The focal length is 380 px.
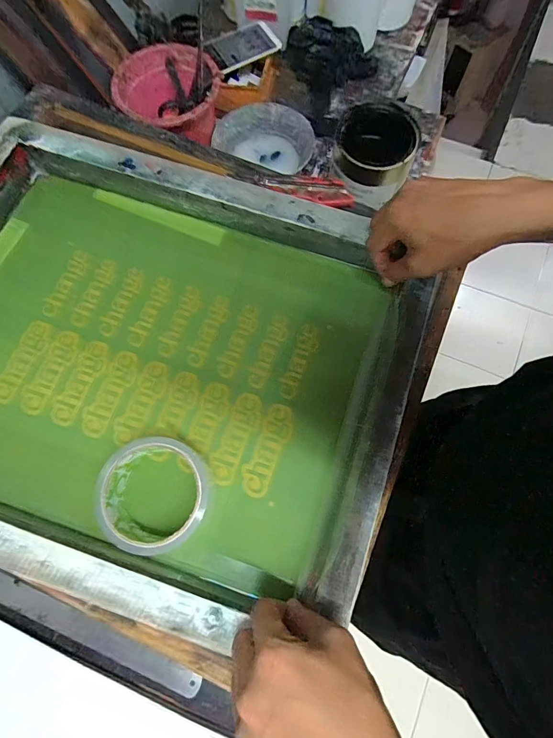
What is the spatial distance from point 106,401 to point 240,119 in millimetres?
505

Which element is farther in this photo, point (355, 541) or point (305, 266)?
point (305, 266)

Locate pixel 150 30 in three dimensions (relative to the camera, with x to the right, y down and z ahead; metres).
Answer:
(-0.192, -0.515, 0.583)

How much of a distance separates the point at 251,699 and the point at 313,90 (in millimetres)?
844

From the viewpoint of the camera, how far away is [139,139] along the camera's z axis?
480 mm

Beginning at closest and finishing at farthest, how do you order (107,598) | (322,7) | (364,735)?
(364,735)
(107,598)
(322,7)

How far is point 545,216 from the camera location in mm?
279

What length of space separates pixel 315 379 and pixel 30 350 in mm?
297

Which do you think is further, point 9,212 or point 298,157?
point 298,157

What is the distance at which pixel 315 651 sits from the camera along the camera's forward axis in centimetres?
23.5

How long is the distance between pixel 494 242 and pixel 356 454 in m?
0.204

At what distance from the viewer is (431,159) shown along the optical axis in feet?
2.149

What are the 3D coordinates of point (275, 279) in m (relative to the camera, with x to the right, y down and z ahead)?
(-0.001, -0.100, 0.428)

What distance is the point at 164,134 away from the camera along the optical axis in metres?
0.484

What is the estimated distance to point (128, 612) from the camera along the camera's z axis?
29.8cm

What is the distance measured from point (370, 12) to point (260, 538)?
916 mm

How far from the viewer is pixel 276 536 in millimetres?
353

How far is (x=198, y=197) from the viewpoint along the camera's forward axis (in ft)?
1.354

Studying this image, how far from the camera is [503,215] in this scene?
11.30 inches

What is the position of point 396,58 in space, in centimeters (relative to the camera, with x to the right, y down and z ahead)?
(22.7, -58.7, 72.4)

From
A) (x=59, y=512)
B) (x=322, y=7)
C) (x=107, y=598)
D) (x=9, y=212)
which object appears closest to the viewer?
(x=107, y=598)

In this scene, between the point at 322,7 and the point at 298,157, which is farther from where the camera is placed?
the point at 322,7
